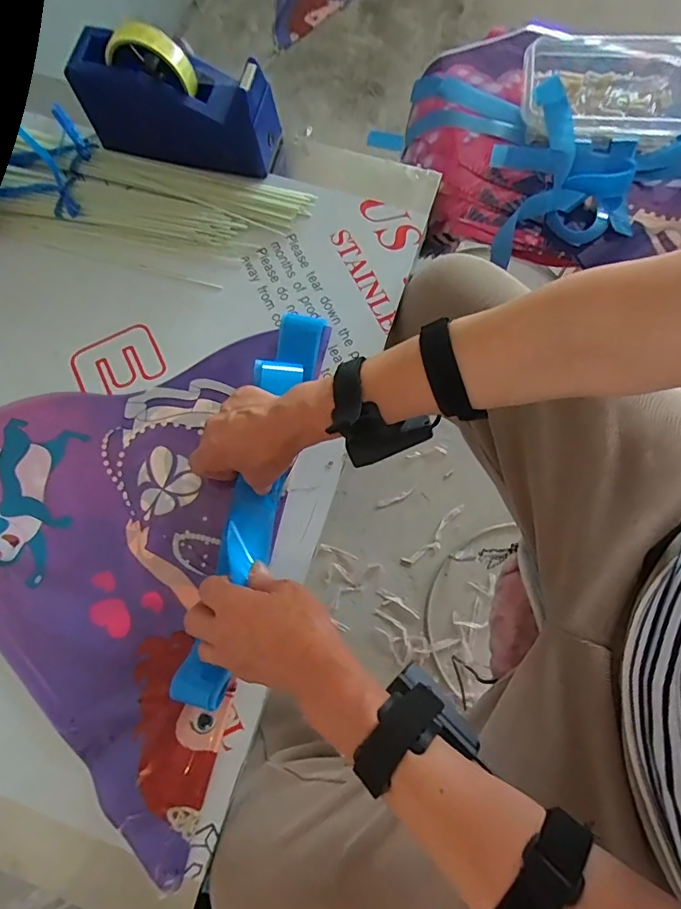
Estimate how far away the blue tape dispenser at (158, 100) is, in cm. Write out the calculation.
Endpoints: (67, 81), (280, 125)
Physical size ≈ 23.1 cm
Size in the image = √((280 − 67)² + (125 − 81)²) = 217 px
Focal length ≈ 500 px
Distance = focal length × physical size ÷ size in the image = 500 × 23.1 ÷ 217 = 53.2 cm
